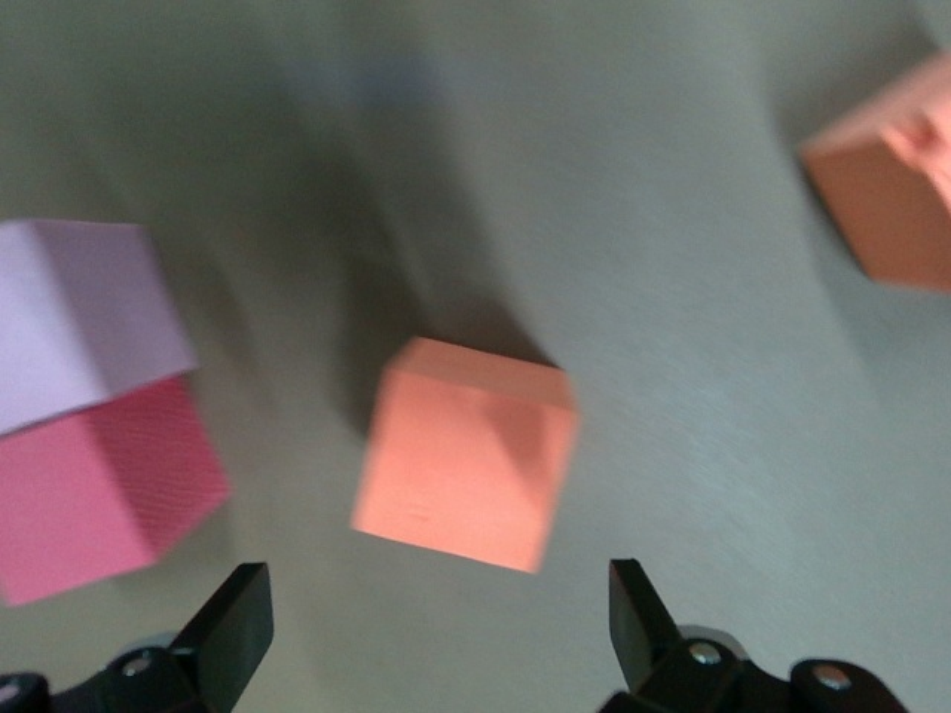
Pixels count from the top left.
Which way in the image would the orange block @ (x=473, y=430) need to slide to cover the red-pink block @ (x=107, y=483), left or right?
=> left
If the red-pink block @ (x=107, y=483) had been mistakenly moved to exactly where the orange block @ (x=473, y=430) is, which way would it need to go back in the image, right or left?
=> left
